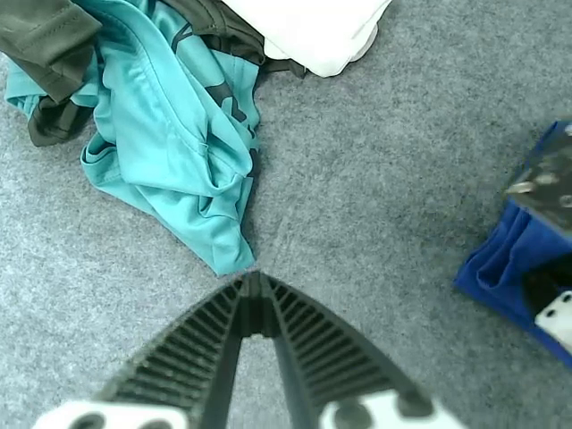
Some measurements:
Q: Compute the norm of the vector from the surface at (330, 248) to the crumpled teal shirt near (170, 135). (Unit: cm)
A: 13.5 cm or so.
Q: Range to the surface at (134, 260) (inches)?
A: 11.8 in, roughly.
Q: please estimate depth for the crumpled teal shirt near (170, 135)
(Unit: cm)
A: 26.6 cm or so.
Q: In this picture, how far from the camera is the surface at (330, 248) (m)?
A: About 0.292 m.
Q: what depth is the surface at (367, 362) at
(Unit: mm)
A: It's about 89 mm away.
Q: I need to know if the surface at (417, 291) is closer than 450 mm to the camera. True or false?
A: true
